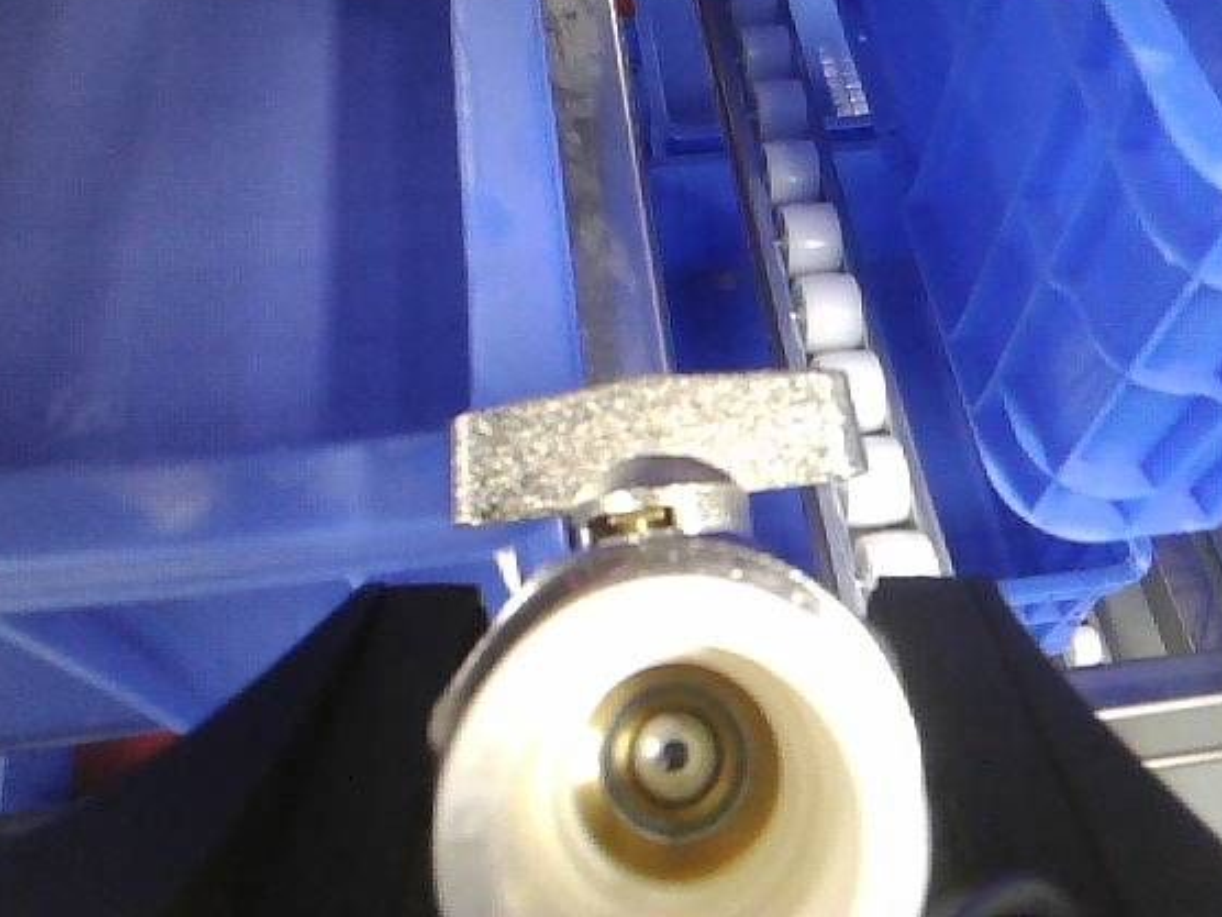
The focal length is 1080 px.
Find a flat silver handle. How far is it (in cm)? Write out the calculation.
Location: (642, 451)
Endpoints: (451, 464), (853, 415)
Apparent size = √((853 - 451)² + (464 - 415)²) = 405 px
True size ≈ 4.4 cm
Distance = focal length × true size / apparent size = 1080 × 4.4 / 405 = 11.7 cm
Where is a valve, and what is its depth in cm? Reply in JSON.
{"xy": [680, 706], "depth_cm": 9.0}
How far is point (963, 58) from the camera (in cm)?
35.6
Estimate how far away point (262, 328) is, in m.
0.375
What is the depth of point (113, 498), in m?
0.183
